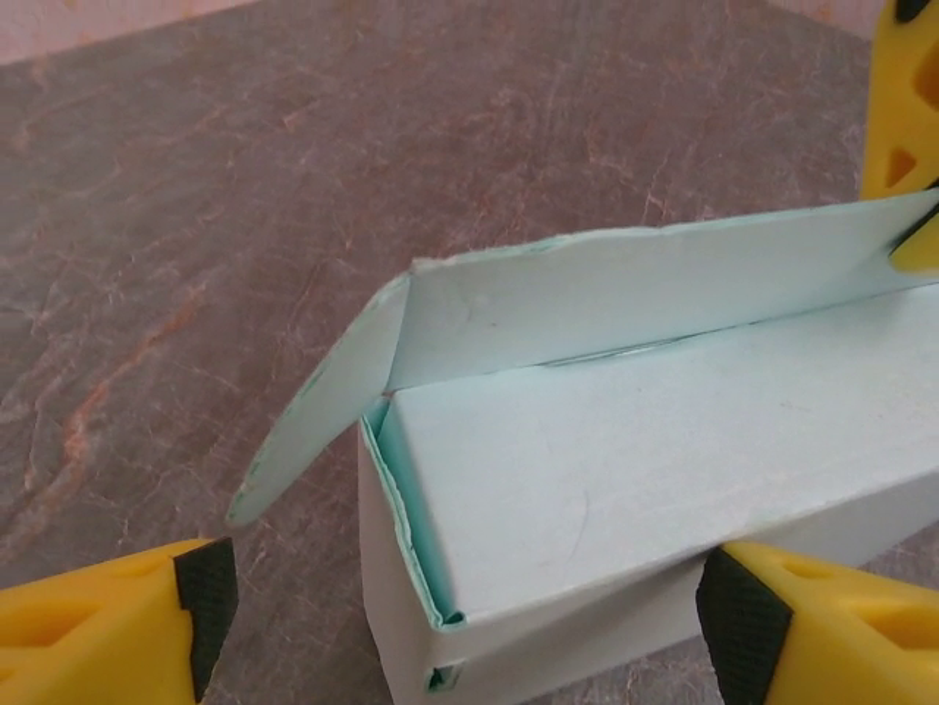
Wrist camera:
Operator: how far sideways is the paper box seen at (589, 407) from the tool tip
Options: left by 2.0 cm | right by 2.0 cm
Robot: right by 2.0 cm
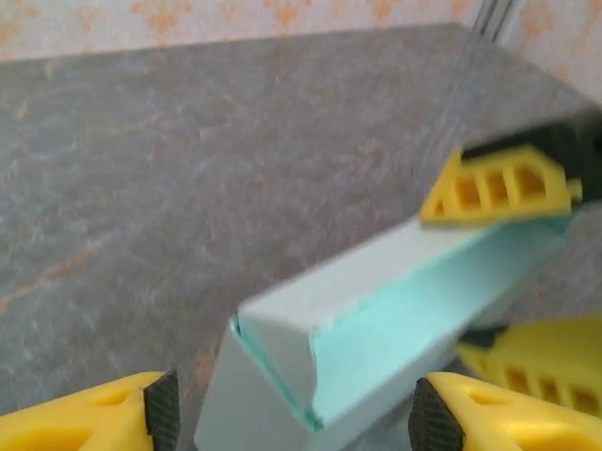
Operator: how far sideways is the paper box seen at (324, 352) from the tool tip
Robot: right by 0.8 cm
